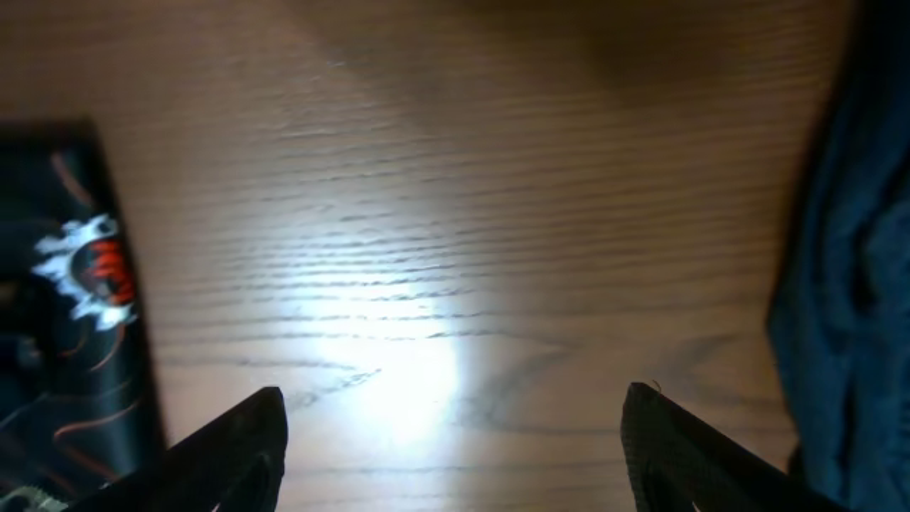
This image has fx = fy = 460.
> Would a move to the left bring the gripper in line with the navy cloth at (839, 322)? True or false?
false
> Is the navy cloth at (839, 322) still farther away than 1.5 inches along the line the tool tip is pointing? True or false?
true
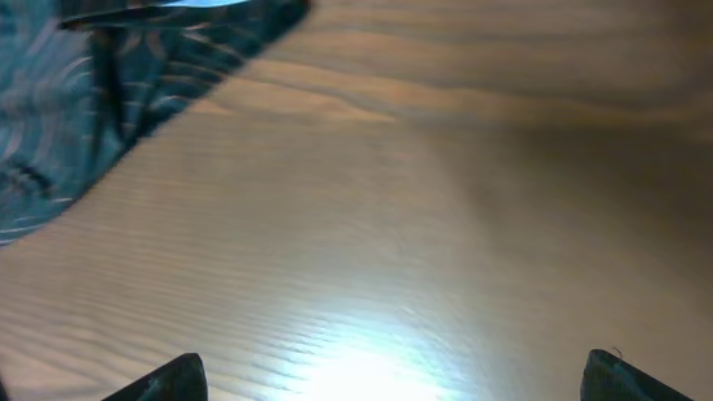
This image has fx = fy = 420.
> Would a move to the left bring the gripper in line with the navy cloth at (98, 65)? True or false?
true
> Is the navy cloth still farther away than 6 inches along the line the tool tip is pointing? True or false?
true
